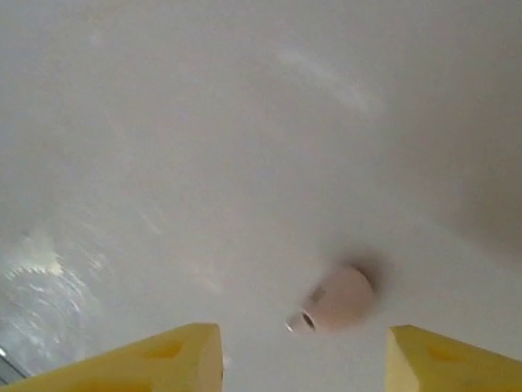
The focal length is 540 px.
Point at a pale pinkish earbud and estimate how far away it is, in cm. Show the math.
Position in the image: (343, 300)
Edges: (310, 331), (365, 276)
Apparent size = √((365 − 310)² + (331 − 276)²) = 78 px
Physical size ≈ 1.7 cm
Depth = focal length × physical size / apparent size = 540 × 1.7 / 78 = 11.8 cm
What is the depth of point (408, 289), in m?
0.116
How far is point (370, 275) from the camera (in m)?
0.120
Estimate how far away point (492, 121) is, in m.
0.089
